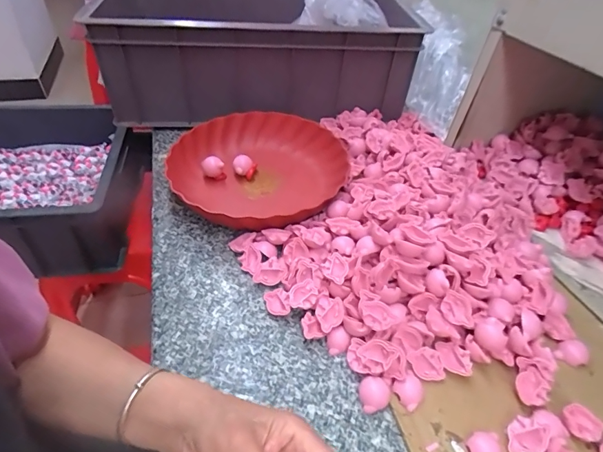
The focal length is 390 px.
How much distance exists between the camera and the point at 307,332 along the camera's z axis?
38.9 centimetres

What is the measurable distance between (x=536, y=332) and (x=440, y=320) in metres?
0.103

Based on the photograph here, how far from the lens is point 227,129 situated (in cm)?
62.3

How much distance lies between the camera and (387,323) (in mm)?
375

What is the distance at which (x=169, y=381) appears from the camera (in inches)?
11.75

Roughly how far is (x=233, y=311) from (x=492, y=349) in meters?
0.263

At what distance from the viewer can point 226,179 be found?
1.881ft

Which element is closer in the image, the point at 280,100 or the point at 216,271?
the point at 216,271

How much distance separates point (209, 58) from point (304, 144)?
215 mm

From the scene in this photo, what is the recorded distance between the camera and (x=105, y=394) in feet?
0.976

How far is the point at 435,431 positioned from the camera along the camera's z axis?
0.335 meters

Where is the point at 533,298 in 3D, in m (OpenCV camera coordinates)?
(0.243, 0.075, 0.405)

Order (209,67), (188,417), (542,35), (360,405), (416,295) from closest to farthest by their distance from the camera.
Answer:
(188,417)
(360,405)
(416,295)
(542,35)
(209,67)

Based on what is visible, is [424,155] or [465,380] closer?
[465,380]

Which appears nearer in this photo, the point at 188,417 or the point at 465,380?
the point at 188,417

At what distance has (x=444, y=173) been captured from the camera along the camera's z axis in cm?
52.8

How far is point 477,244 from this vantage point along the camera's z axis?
420 mm

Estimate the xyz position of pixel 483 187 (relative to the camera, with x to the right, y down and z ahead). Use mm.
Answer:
(246, -53, 524)

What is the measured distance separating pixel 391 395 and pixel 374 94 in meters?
0.491

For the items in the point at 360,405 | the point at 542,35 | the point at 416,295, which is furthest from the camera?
the point at 542,35

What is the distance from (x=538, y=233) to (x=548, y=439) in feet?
0.877

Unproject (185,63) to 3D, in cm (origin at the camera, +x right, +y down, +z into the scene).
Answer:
(-19.4, -27.1, 64.7)

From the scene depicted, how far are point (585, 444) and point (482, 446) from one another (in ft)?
0.313
